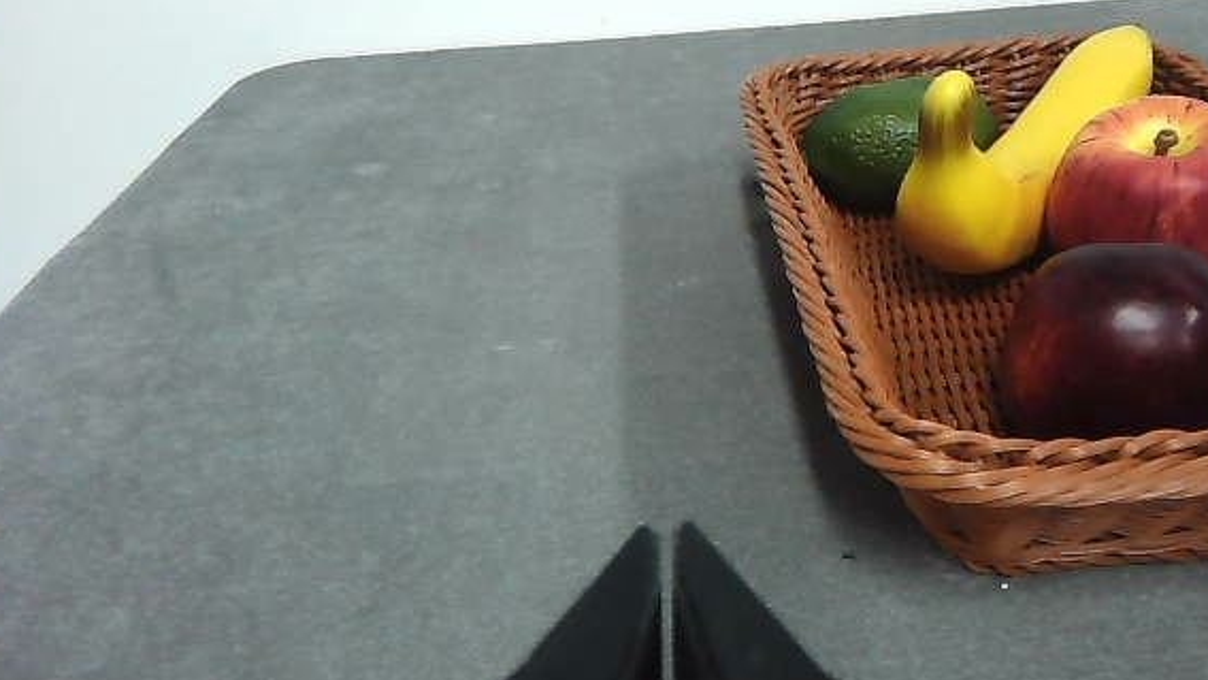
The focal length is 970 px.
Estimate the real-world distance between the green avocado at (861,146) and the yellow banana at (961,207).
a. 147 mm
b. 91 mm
b

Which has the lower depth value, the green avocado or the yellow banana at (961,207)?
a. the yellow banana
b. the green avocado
a

